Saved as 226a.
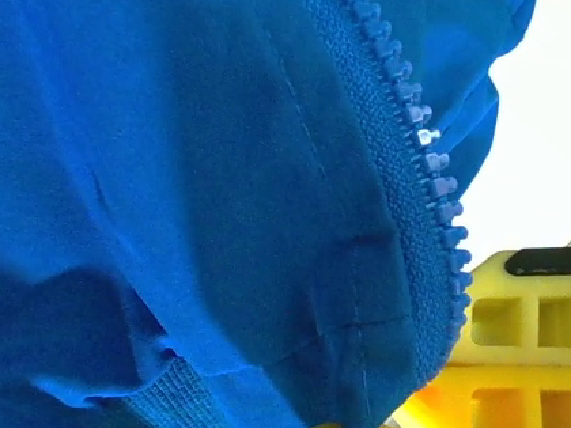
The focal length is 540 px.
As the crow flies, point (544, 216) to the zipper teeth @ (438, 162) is 35 cm.
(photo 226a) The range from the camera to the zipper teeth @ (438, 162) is 9 cm.
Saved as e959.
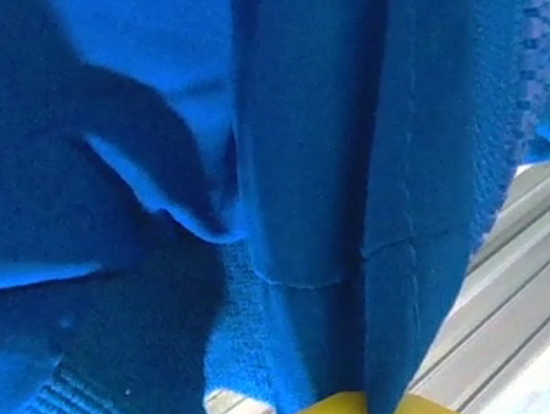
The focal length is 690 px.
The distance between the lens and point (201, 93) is 14 cm.
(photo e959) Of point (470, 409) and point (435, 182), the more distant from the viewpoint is point (470, 409).
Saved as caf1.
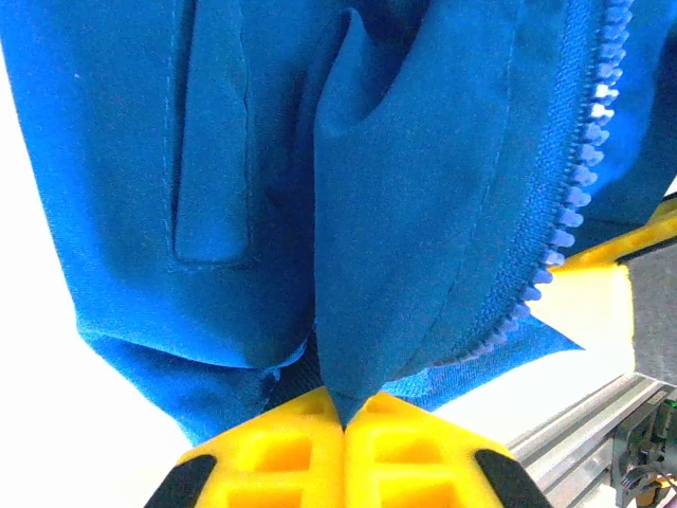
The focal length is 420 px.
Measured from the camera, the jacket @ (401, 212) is 7 cm away.
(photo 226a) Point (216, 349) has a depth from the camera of 11 cm.
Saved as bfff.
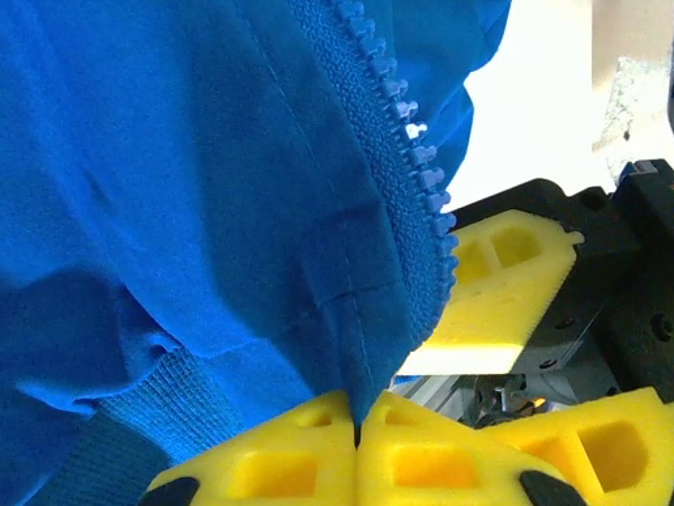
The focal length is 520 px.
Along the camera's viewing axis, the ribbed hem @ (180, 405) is 13 cm out.
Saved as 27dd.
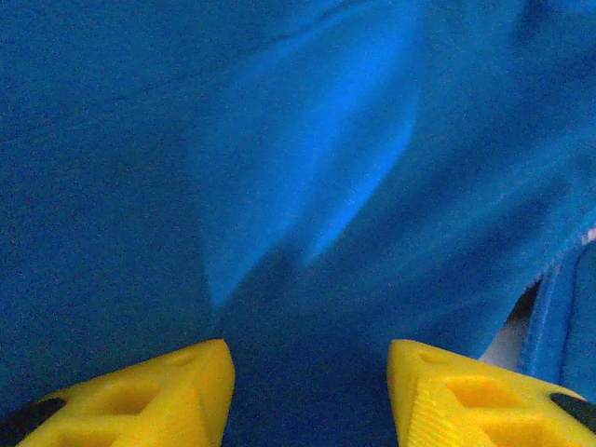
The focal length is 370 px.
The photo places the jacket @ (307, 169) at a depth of 9 cm.
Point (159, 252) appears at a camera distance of 8 cm.
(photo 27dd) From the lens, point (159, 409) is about 6 cm away.
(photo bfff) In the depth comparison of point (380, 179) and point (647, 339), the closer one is point (380, 179).
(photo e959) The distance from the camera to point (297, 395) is 11 cm.
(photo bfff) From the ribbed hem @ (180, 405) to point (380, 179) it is 8 cm.
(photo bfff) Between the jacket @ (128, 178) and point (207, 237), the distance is 2 cm.
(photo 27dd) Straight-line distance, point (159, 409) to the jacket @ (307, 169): 6 cm.
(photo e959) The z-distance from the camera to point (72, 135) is 13 cm.
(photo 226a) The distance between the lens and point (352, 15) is 8 cm.
